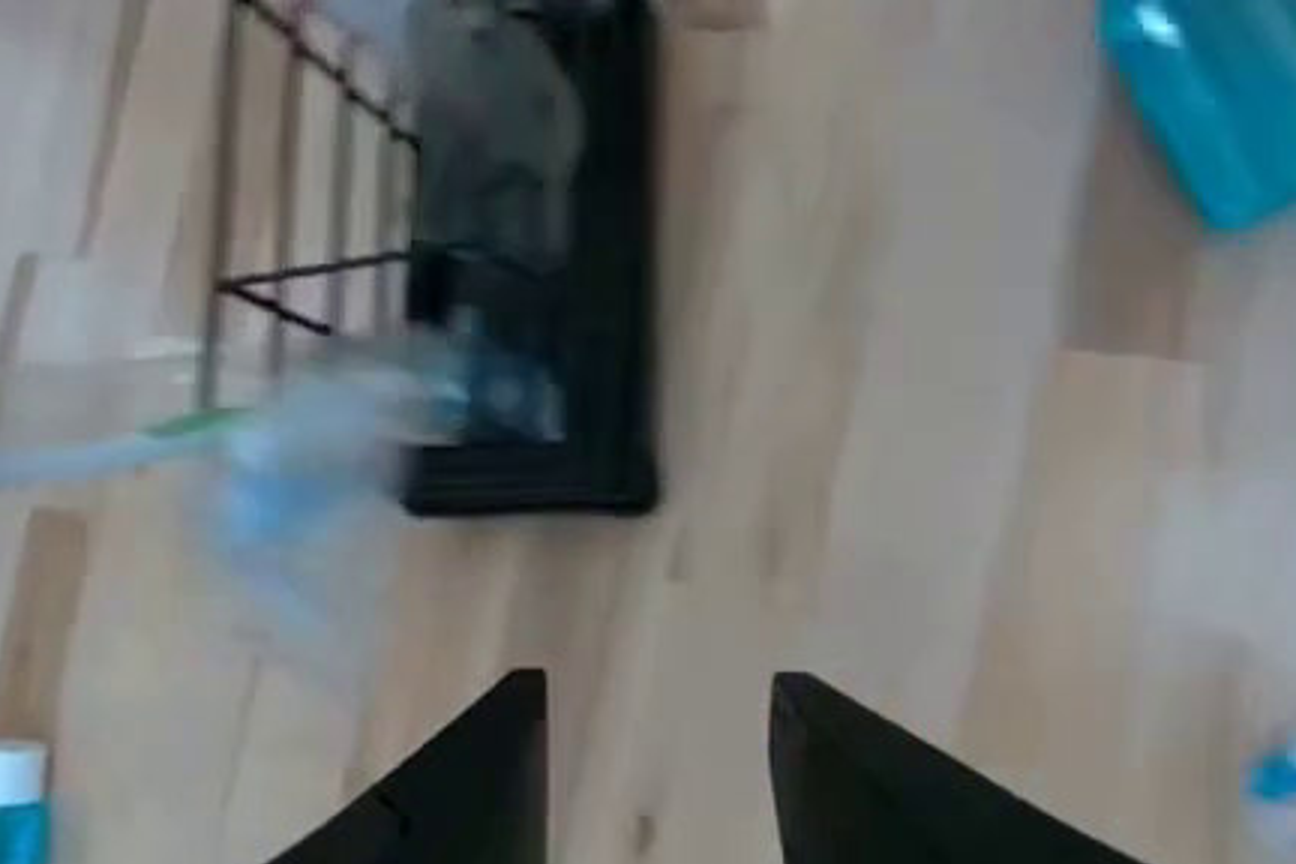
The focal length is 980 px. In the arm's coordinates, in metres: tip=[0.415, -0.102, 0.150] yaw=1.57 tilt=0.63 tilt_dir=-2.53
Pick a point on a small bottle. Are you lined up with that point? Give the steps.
Small bottle: at (4, 844)
Going straight down, the gripper lands at: (843, 695)
Gap right in the image ≈ -0.298 m
Gap up in the image ≈ -0.056 m
Image right, in the arm's axes = (cos(yaw), sin(yaw)) = (cos(1.57), sin(1.57)) = (0.001, 1.000)
Image up, in the arm's axes = (-sin(yaw), cos(yaw)) = (-1.000, 0.001)
Move = gap right × image right + gap up × image up = -0.298 × (0.001, 1.000) + (-0.056) × (-1.000, 0.001) = (0.056, -0.298) m
Goal = tip + move = (0.415, -0.102) + (0.056, -0.298) = (0.471, -0.400) m
Length of the move = √(0.056² + (-0.298)²) = 0.303 m
Lined up (within 0.02 m)? 0.303 ≥ 0.02, so no
